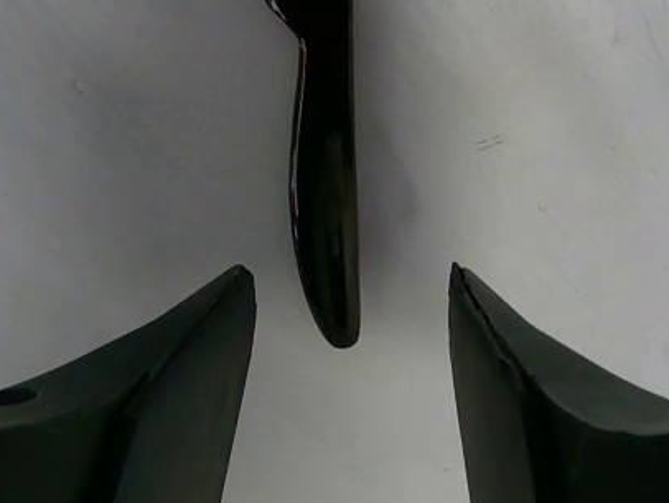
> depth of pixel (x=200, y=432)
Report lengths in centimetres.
10.7 centimetres
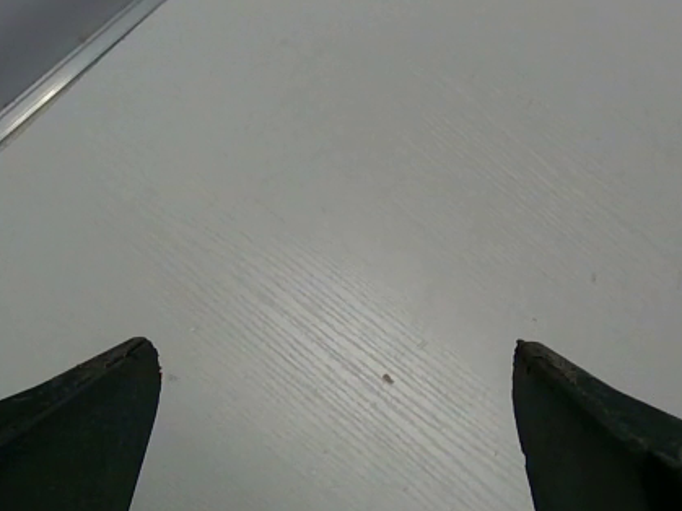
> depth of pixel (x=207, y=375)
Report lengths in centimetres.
35.0 centimetres
